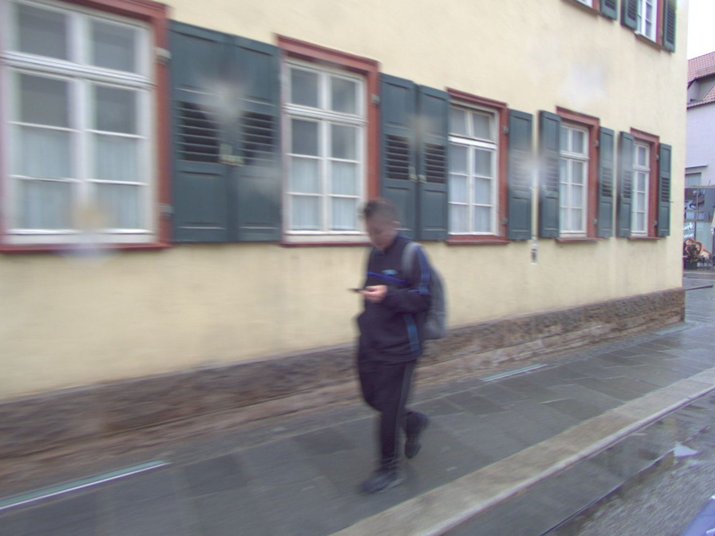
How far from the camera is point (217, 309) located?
3.63m

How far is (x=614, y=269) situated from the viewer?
7573mm

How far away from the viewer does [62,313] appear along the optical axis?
117 inches

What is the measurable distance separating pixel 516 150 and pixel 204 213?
154 inches

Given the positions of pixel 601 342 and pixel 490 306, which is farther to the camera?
pixel 601 342

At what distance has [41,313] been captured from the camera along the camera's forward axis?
2904 mm

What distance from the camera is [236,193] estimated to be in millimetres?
3642

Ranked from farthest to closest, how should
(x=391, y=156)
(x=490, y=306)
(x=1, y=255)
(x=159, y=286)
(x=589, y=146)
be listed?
(x=589, y=146)
(x=490, y=306)
(x=391, y=156)
(x=159, y=286)
(x=1, y=255)

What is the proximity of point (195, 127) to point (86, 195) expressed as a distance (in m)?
0.86

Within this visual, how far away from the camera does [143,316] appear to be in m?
3.31

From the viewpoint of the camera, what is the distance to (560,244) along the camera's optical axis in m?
6.59

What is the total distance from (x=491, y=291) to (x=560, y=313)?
1.42m

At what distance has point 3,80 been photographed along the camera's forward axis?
2811 millimetres

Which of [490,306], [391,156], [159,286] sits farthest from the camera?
[490,306]

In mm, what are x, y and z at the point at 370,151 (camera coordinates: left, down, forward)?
(-120, -1046, 4563)

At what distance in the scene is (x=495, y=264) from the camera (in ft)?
18.9

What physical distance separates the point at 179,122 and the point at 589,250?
5.90 meters

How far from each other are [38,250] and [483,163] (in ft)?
15.7

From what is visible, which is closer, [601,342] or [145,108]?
[145,108]

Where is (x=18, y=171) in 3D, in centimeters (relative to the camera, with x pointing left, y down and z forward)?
(213, -58, 297)

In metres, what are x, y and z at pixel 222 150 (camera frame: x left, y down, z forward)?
(0.99, -0.83, 3.52)

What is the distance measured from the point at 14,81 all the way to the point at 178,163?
107 centimetres
